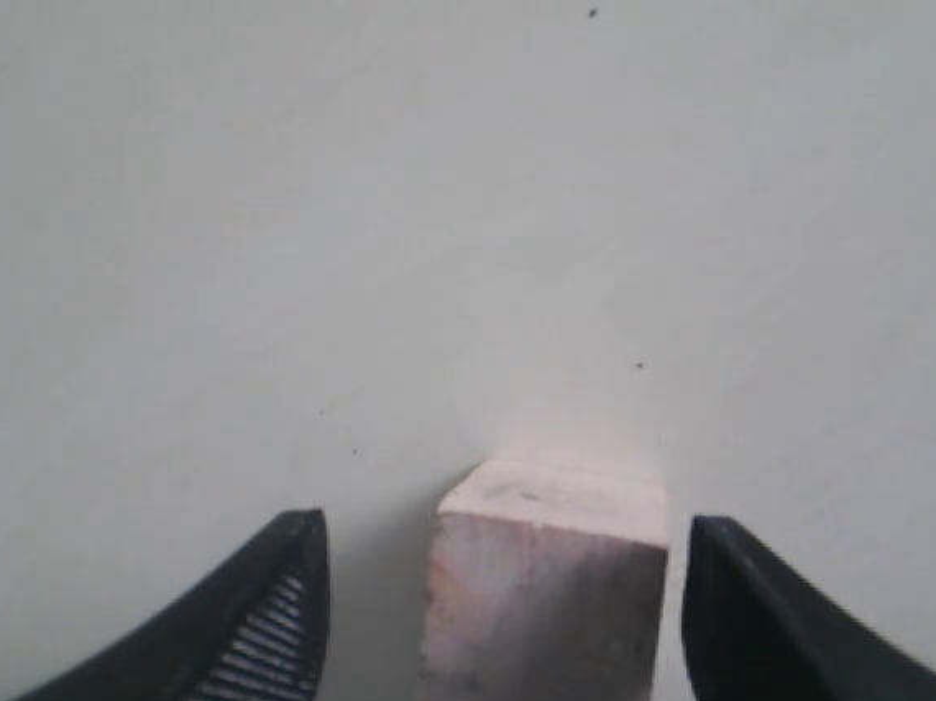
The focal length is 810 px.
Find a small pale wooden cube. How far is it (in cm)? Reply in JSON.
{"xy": [547, 562], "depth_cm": 12.3}
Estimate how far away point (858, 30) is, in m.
0.151
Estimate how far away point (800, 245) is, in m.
0.156
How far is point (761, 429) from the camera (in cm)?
16.1
